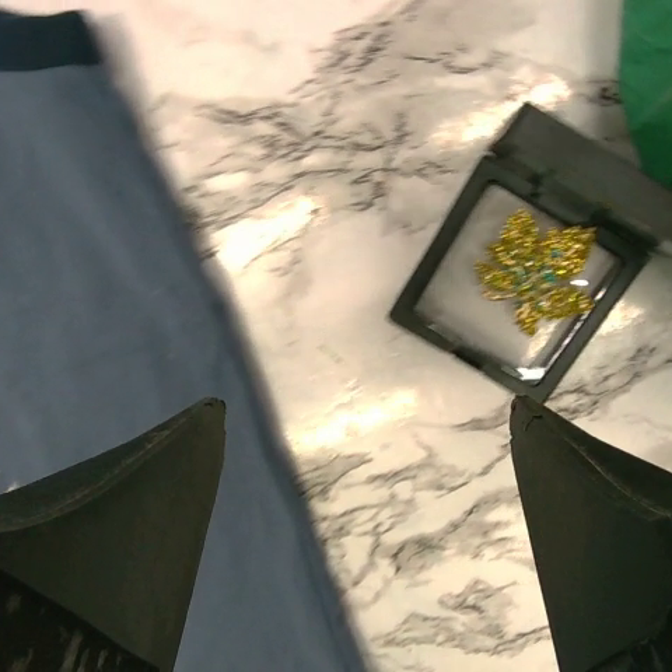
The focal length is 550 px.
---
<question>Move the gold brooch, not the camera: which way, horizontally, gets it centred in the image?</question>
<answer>left</answer>
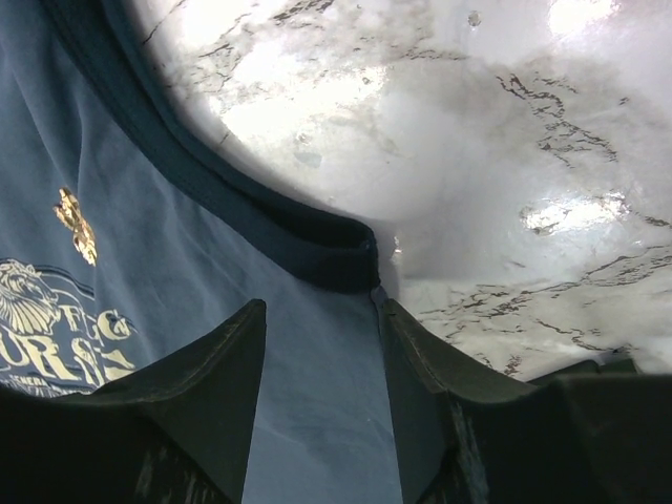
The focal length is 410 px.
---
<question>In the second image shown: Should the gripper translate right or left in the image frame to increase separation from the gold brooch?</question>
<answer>right</answer>
